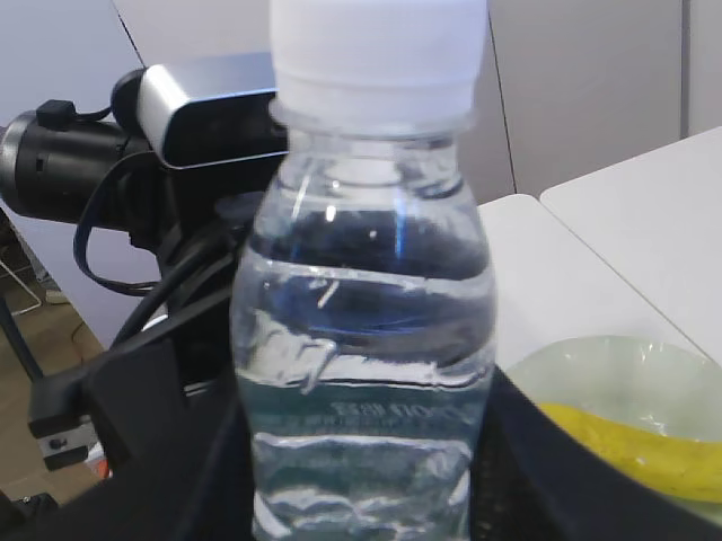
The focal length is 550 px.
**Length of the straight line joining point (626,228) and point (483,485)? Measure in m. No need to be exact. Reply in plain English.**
Looks like 0.70 m.

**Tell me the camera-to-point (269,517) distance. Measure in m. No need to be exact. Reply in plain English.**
0.09 m, roughly.

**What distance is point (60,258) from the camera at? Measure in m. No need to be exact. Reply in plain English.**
Around 1.23 m.

